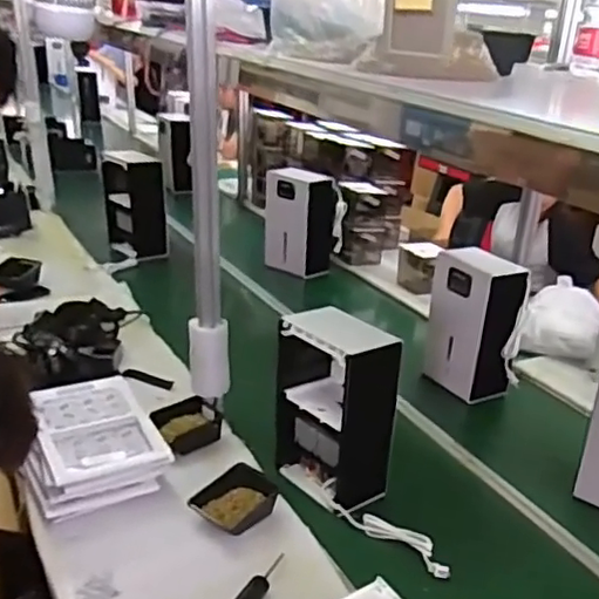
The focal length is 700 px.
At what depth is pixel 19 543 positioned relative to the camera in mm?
1479

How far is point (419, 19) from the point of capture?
2.056ft

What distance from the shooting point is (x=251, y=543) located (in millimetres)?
1246

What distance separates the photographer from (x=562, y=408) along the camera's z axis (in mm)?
1710

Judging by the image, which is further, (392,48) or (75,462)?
(75,462)

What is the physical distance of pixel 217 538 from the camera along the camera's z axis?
1.25 meters

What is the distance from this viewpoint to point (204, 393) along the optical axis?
1633 mm

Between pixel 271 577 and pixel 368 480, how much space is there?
11.13 inches

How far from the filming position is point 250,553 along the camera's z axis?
122.2 cm

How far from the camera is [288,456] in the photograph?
1.50 metres

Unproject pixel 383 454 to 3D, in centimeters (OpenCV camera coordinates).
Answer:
(16.7, 30.7, 134.4)

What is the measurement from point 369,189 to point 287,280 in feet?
1.67

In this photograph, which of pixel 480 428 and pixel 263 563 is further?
pixel 480 428

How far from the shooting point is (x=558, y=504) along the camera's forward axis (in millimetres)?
1690

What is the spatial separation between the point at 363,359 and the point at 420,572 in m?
0.39

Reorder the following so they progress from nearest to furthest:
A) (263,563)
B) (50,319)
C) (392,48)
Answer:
(392,48)
(263,563)
(50,319)

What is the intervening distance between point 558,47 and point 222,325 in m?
1.07

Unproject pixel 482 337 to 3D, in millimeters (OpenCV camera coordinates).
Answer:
(466, 97, 1742)

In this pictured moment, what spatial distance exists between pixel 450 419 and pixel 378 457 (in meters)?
0.59

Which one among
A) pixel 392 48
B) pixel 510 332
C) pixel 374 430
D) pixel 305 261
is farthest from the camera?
pixel 305 261

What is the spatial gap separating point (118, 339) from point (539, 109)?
1.26 meters

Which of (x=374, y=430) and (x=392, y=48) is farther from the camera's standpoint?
(x=374, y=430)

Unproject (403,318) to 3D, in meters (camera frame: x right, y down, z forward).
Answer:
(0.395, 0.077, 2.613)
